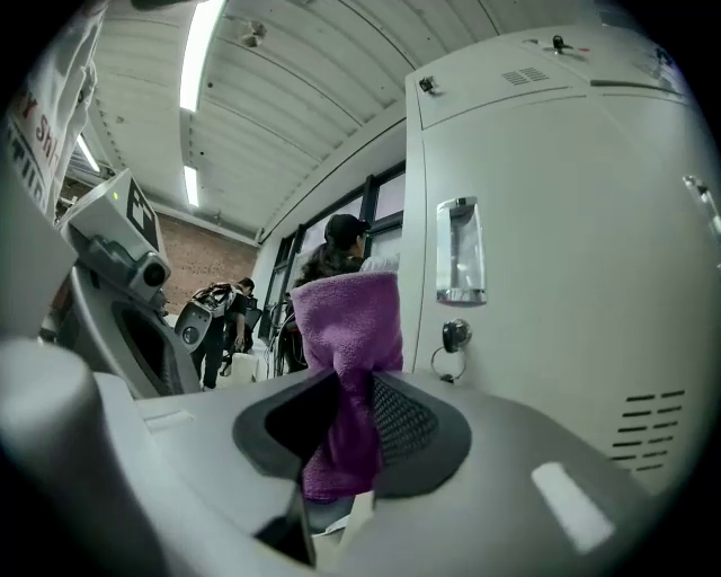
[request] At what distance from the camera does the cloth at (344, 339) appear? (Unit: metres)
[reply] 0.105 metres from the camera.
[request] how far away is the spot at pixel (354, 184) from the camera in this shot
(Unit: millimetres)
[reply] Close to 1897 millimetres.
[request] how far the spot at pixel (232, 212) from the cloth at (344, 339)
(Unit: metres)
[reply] I'd say 4.558 metres.
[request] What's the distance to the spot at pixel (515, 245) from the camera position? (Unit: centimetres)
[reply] Close to 12.5 centimetres.
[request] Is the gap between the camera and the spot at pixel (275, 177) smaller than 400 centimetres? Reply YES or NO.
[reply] YES
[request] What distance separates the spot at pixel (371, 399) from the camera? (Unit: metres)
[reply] 0.100 metres, roughly.
